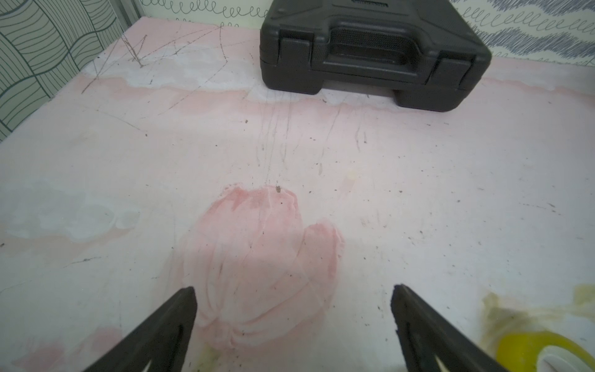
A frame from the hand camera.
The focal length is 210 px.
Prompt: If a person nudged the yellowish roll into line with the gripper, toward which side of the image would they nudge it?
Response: left

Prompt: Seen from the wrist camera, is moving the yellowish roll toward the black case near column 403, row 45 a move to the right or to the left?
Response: left

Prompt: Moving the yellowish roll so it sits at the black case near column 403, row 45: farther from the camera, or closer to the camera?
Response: farther

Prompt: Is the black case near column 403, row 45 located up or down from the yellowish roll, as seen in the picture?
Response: up

